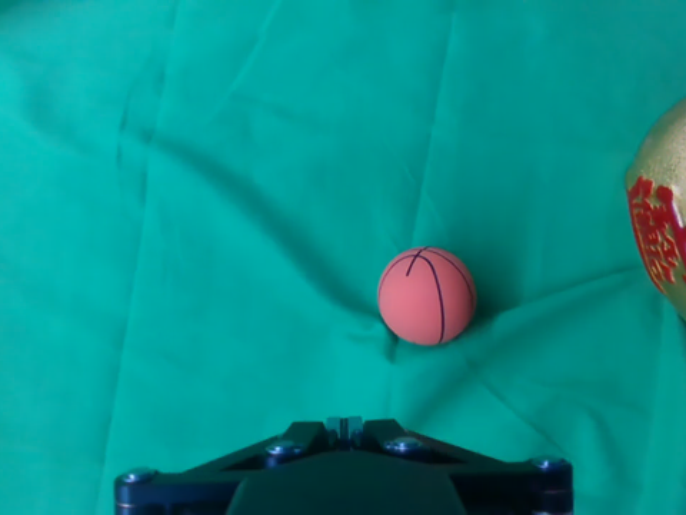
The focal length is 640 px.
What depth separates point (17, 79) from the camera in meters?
0.428

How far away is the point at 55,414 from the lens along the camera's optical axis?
1.404 feet

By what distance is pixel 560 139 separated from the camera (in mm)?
424

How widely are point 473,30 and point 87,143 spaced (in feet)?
0.868

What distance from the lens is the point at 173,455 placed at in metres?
0.427

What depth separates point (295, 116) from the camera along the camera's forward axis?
427 millimetres

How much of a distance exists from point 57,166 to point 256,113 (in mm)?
134

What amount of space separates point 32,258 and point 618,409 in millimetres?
396

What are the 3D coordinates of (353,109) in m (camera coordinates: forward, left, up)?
(0.426, -0.007, 0.098)

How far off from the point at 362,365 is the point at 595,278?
16.4cm

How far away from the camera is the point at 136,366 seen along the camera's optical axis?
0.427 m

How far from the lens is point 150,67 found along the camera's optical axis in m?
0.427

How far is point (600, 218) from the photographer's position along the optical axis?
424mm

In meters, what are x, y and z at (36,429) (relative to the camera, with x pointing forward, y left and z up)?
(0.428, 0.200, -0.112)

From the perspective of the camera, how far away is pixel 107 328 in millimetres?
428

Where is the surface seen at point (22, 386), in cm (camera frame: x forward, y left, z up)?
(42.8, 20.9, -8.4)

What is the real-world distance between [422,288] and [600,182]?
0.150 m

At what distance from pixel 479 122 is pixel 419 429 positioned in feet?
0.677
